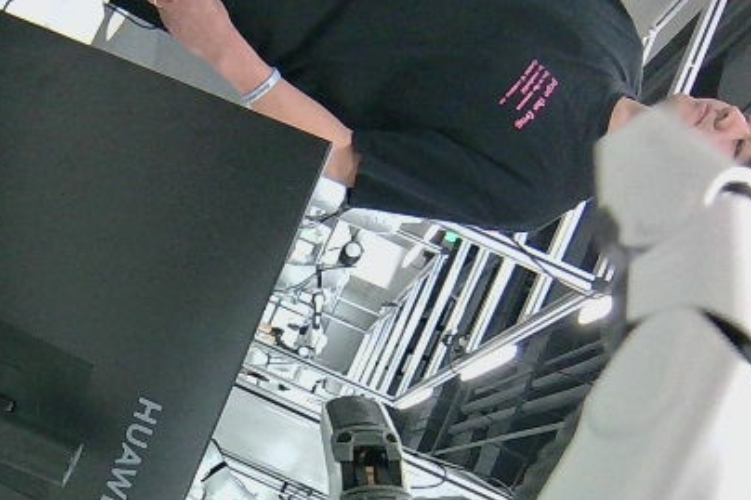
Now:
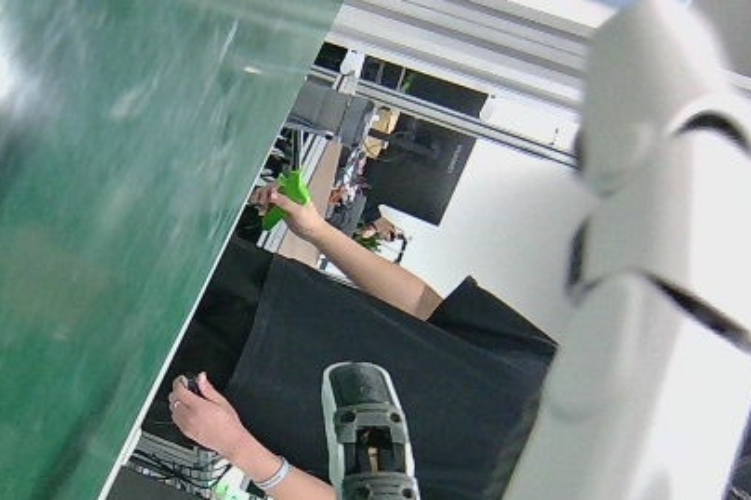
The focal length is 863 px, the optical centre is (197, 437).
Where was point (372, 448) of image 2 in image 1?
moved
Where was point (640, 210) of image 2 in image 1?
moved
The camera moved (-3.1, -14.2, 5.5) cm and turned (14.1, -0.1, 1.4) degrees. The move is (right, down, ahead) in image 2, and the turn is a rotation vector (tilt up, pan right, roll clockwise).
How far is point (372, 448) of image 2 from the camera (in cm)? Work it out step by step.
In image 1: it moved, so can't triangulate
Estimated depth ≈ 19.1 cm
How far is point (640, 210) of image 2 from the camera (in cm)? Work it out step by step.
In image 1: it moved, so can't triangulate
Estimated depth ≈ 8.1 cm
